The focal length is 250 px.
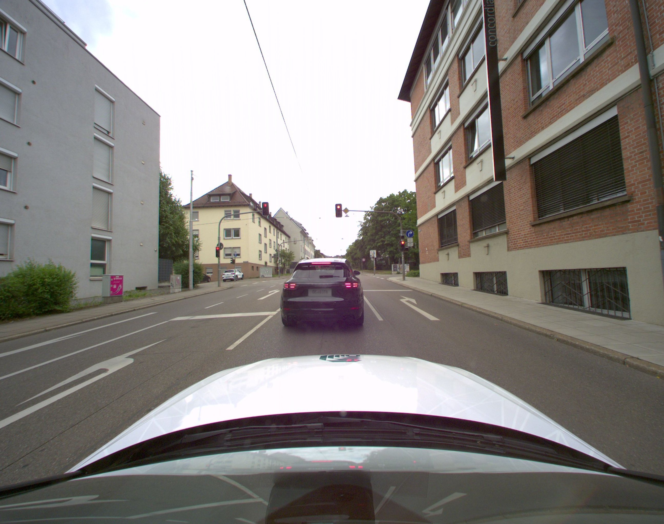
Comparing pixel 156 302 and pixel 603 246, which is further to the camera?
pixel 156 302

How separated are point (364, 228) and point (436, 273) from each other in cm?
3877

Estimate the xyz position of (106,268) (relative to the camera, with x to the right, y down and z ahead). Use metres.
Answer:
(-13.08, 0.42, 14.14)

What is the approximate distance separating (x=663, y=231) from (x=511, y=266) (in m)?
4.51

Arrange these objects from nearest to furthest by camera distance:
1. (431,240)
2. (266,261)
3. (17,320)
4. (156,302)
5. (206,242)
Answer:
(17,320), (156,302), (431,240), (206,242), (266,261)

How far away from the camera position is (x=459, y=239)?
1323cm

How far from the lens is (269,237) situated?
161 feet

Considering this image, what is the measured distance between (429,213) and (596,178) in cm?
1121

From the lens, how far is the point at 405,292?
12.5 meters

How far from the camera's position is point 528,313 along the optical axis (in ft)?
21.3

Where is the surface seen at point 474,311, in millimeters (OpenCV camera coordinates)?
(4200, 1535, 7563)

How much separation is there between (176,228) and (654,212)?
24542 mm

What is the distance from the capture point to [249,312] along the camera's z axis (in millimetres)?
8128

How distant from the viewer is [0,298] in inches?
302

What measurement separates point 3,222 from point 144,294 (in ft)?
18.4

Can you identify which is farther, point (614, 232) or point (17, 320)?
point (17, 320)

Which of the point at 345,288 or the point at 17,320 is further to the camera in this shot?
the point at 17,320

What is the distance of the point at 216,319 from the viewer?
23.3 ft

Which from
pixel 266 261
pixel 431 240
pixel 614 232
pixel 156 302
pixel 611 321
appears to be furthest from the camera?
pixel 266 261

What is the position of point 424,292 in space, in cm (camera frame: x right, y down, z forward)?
(434, 154, 1228)

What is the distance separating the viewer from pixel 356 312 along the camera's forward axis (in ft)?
18.0

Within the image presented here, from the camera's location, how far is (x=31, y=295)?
8.57 metres

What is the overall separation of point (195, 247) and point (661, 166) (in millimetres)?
24821
